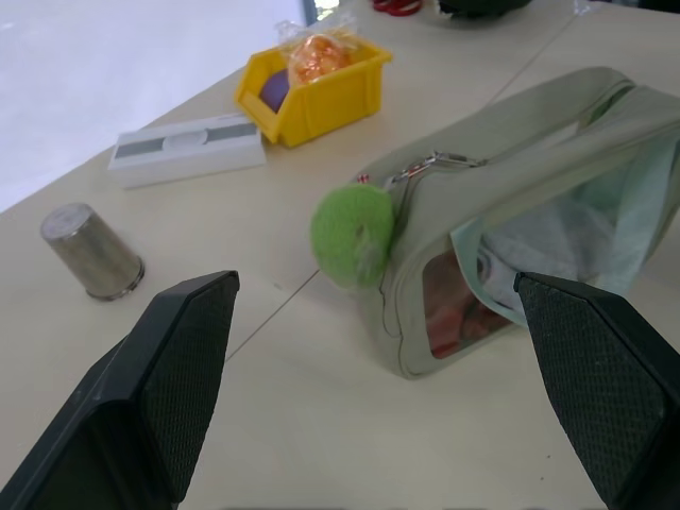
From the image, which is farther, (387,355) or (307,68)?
(307,68)

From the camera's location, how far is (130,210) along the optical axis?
487mm

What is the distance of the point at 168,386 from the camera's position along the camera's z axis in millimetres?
66

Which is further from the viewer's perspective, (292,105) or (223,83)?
(223,83)

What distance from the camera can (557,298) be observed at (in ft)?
0.278

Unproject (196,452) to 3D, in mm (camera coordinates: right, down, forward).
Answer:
(-26, 35, 75)

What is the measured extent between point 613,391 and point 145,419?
73 mm

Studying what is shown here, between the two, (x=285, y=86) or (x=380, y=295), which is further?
(x=285, y=86)

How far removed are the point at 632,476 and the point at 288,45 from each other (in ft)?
1.754

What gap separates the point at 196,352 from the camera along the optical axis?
0.076 m

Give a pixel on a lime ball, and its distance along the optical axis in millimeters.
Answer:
(355, 236), 219 millimeters

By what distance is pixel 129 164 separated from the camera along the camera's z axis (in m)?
0.491

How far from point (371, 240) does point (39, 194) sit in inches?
19.88

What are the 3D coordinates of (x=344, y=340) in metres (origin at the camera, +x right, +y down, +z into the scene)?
(0.004, 0.069, 0.343)

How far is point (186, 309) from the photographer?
0.244ft

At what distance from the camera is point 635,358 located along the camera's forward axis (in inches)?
2.47

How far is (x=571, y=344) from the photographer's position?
0.079 metres

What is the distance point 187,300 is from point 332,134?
0.486 metres
